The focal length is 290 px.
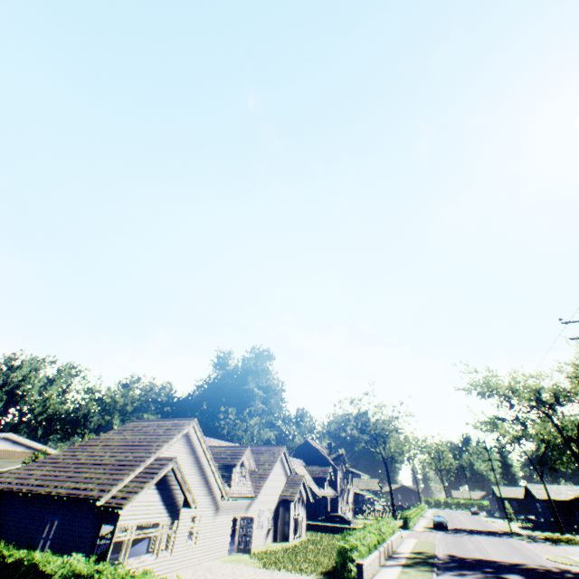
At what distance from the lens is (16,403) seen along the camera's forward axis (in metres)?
63.7

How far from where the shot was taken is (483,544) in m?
31.5

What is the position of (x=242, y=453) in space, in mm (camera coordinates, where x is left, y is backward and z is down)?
(3961, -24141, 13692)

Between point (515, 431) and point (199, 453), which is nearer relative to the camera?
point (199, 453)

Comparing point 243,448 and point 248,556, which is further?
point 243,448

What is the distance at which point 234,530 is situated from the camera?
3139cm

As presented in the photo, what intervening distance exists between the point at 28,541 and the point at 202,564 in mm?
9631

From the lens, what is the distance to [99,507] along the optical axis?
13391 millimetres

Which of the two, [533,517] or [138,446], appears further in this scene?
[533,517]

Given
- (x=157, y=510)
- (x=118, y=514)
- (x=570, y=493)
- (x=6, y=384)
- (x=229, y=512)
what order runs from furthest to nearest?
(x=6, y=384) → (x=570, y=493) → (x=229, y=512) → (x=157, y=510) → (x=118, y=514)

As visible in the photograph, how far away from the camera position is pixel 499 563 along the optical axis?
2289 cm

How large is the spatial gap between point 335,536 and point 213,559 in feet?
56.0

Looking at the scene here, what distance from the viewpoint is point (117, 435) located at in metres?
19.7

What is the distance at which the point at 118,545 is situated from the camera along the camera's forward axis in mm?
17344

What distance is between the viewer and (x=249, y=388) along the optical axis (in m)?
70.6

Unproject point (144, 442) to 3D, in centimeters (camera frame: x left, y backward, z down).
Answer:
(892, -1778, 942)

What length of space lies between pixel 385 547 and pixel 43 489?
78.2 ft

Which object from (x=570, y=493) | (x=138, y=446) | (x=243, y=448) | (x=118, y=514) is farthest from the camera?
(x=570, y=493)

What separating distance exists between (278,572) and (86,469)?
1279 centimetres

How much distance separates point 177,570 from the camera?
1667 centimetres

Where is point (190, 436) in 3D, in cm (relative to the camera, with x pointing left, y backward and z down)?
(669, -1956, 993)

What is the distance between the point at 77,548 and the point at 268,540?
18467mm

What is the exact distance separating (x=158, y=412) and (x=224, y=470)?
61.4 m
